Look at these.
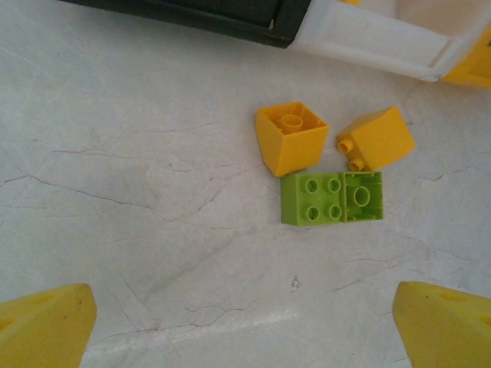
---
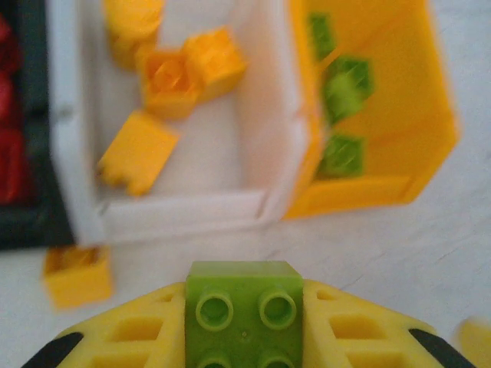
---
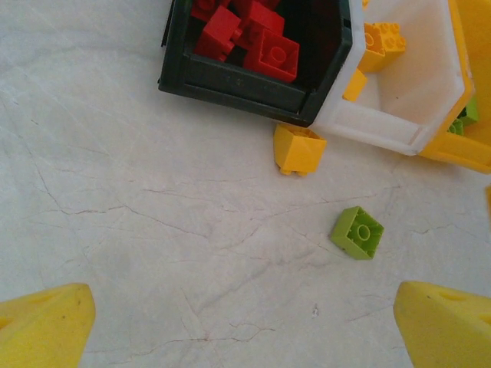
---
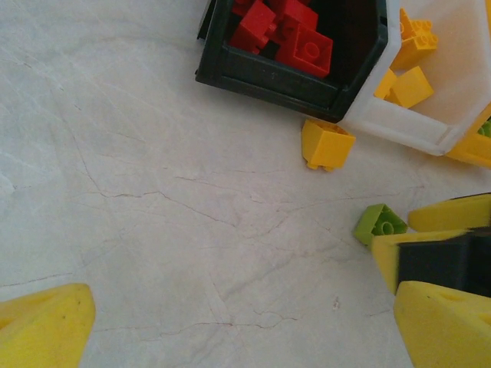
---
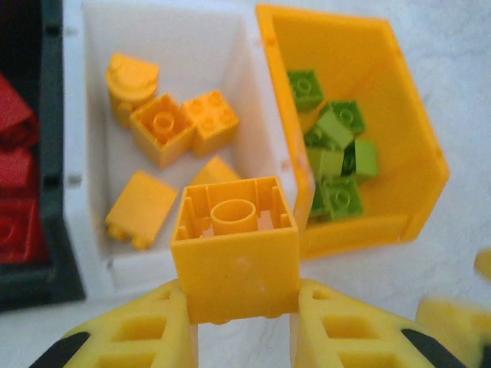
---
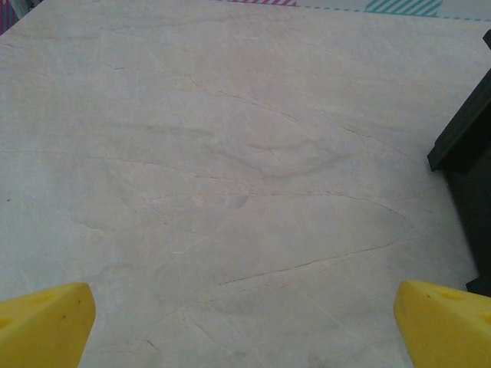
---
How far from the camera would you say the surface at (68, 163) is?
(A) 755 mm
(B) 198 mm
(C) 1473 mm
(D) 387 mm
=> (B) 198 mm
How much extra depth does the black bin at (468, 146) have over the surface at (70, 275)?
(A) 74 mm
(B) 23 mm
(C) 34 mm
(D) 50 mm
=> (B) 23 mm
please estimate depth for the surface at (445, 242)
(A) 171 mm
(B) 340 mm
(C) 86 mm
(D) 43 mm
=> (A) 171 mm
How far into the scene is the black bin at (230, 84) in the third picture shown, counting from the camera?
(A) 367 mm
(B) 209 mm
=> (B) 209 mm
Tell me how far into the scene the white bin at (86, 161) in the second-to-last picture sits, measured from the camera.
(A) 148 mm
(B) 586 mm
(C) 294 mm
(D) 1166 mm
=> (A) 148 mm
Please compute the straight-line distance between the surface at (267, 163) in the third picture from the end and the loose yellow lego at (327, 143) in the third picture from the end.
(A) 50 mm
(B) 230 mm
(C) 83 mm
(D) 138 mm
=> (A) 50 mm
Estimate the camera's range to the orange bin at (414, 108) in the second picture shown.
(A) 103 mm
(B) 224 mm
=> (B) 224 mm
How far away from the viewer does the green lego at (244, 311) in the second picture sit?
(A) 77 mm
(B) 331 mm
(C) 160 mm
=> (A) 77 mm
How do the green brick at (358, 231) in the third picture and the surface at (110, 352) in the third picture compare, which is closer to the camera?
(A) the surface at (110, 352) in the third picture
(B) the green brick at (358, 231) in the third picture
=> (A) the surface at (110, 352) in the third picture
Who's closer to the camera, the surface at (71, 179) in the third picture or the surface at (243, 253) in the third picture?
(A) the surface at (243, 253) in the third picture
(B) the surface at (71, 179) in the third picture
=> (B) the surface at (71, 179) in the third picture
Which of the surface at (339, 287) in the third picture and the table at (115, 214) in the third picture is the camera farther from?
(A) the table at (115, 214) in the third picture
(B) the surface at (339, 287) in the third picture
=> (B) the surface at (339, 287) in the third picture
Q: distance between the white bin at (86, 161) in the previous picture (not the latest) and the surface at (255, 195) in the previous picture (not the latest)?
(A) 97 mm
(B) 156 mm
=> (A) 97 mm
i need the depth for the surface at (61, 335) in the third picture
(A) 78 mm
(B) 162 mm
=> (A) 78 mm
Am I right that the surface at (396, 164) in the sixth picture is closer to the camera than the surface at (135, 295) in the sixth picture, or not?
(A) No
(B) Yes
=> (A) No
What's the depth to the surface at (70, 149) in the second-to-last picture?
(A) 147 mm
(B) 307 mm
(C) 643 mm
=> (A) 147 mm
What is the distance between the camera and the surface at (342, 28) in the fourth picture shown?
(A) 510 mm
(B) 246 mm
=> (B) 246 mm
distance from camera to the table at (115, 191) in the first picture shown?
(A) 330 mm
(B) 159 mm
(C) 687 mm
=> (B) 159 mm
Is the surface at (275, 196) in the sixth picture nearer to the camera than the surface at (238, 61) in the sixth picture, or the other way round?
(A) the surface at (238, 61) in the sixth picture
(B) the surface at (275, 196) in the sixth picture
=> (B) the surface at (275, 196) in the sixth picture
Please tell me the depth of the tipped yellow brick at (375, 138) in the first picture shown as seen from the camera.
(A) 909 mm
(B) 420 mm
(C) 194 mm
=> (C) 194 mm
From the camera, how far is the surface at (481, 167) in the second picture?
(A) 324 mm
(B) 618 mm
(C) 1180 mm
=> (A) 324 mm
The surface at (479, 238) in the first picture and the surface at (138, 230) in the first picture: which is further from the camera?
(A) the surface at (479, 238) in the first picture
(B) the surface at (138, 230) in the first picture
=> (A) the surface at (479, 238) in the first picture
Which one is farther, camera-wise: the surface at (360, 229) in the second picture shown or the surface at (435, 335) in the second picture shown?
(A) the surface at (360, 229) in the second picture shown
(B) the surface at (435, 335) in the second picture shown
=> (A) the surface at (360, 229) in the second picture shown
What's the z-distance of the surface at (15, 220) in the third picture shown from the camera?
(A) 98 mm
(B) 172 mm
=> (B) 172 mm
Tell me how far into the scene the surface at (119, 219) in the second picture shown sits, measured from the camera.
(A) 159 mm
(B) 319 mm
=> (A) 159 mm
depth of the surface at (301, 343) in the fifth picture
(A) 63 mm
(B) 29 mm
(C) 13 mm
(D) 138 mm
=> (A) 63 mm
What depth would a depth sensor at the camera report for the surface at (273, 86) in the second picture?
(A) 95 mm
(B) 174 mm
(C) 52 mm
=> (B) 174 mm
